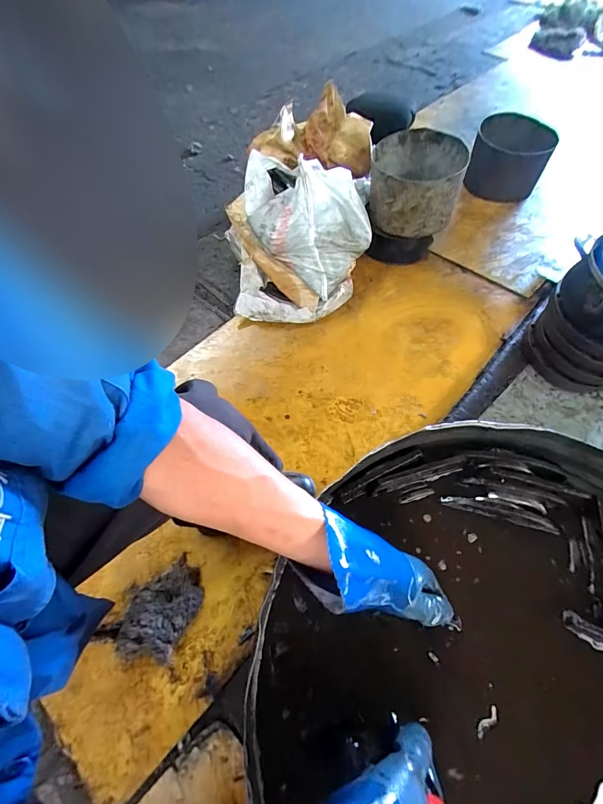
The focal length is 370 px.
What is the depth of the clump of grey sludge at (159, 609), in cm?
73.4
